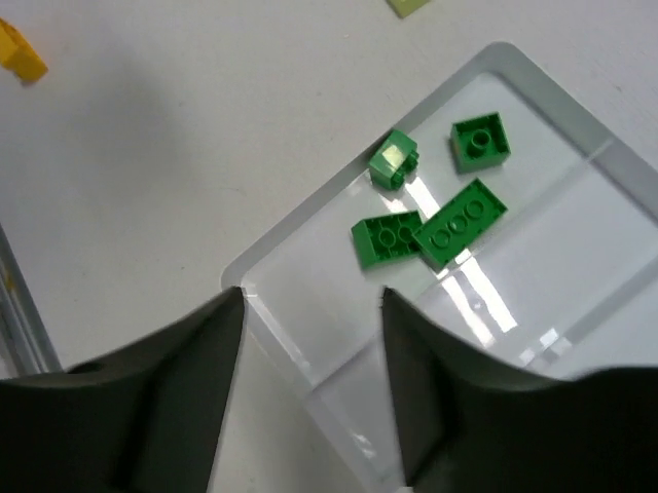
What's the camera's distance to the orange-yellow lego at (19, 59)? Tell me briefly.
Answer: The depth of the orange-yellow lego at (19, 59) is 14.2 inches.
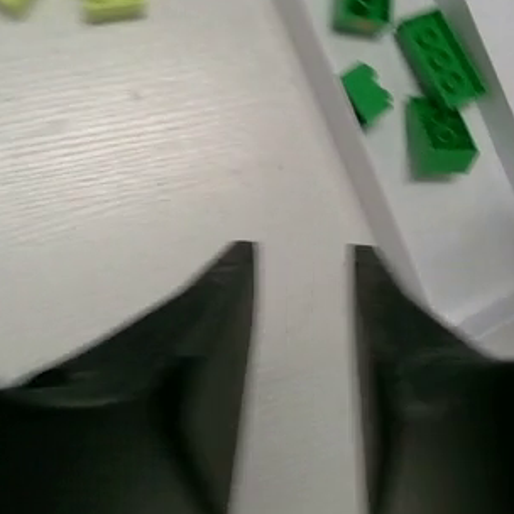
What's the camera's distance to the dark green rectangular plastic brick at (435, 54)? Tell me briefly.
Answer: The depth of the dark green rectangular plastic brick at (435, 54) is 16.4 inches.
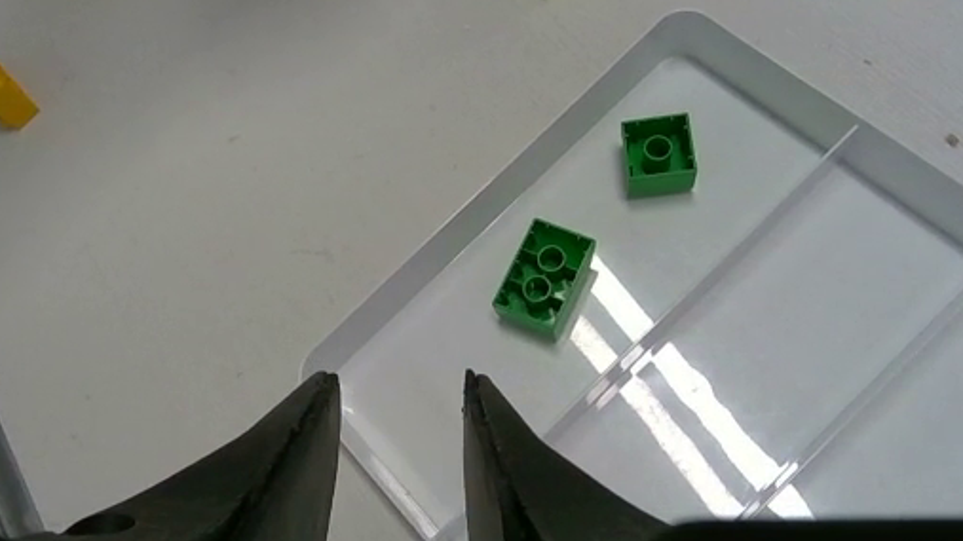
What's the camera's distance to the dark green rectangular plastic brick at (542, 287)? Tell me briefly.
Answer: The depth of the dark green rectangular plastic brick at (542, 287) is 14.0 inches.
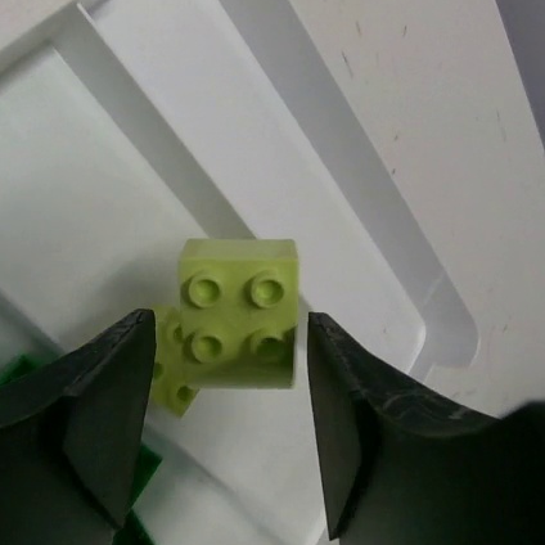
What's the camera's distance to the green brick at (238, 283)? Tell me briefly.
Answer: The depth of the green brick at (238, 283) is 5.4 inches.
